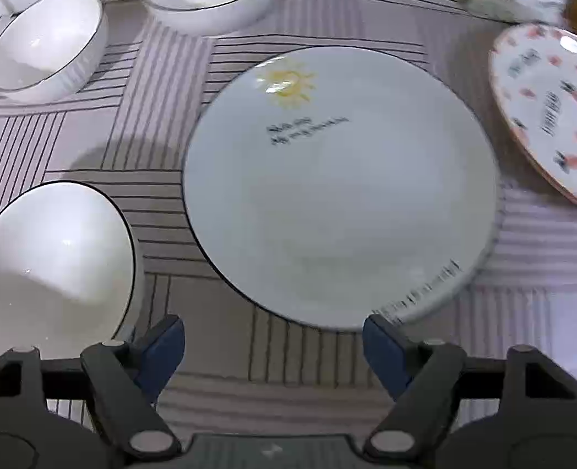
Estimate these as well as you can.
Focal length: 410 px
Operator: Point to the striped mat, then give the depth in cm.
Robot: (x=309, y=383), 23.3 centimeters
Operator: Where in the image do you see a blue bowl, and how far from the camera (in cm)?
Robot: I can't find the blue bowl in this picture.
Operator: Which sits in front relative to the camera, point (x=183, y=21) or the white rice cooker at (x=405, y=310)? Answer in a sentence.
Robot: I can't find the white rice cooker in this picture.
Operator: How far does the white bowl at (x=53, y=267) lie from the point of view of this shot, in cm? Answer in a sentence.
Robot: From where the picture was taken, the white bowl at (x=53, y=267) is about 24.7 centimeters away.
